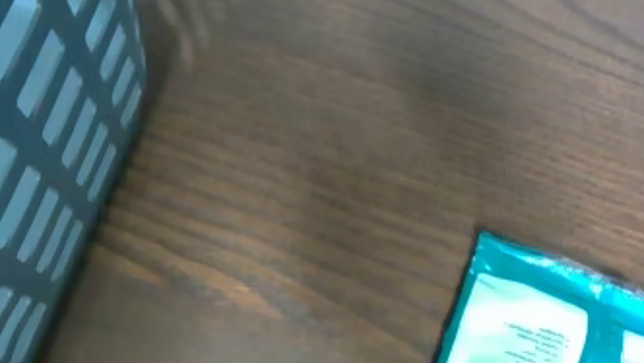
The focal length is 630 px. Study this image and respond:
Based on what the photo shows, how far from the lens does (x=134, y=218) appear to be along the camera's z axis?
0.328 meters

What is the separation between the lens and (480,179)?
0.341 meters

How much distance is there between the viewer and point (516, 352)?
0.965ft

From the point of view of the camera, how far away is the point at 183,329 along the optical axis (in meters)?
0.309

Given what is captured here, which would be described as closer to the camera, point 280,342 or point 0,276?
point 0,276

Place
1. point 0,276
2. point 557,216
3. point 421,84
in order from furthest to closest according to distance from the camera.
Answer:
point 421,84, point 557,216, point 0,276

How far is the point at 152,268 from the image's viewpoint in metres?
0.319

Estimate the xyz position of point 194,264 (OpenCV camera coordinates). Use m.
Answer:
(-0.063, 0.042, 0.321)

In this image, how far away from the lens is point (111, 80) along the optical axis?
0.843 feet

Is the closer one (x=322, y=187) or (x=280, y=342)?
(x=280, y=342)

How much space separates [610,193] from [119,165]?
0.847ft

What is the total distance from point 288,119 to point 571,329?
7.24 inches

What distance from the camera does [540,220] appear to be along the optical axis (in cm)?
33.4

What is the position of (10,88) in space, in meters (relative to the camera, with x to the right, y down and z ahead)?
(-0.084, -0.025, 0.180)

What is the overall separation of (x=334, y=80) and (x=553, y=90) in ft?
0.420

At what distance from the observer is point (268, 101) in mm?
353

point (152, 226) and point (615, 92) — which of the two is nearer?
point (152, 226)

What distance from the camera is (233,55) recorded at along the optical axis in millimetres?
362

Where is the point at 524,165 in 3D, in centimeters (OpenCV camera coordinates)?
(11.4, -0.9, 34.5)

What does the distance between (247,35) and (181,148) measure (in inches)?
3.00

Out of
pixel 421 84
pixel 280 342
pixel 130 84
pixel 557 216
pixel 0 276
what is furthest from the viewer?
pixel 421 84

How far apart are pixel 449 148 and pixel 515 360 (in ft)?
0.392

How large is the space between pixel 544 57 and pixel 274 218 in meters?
0.186
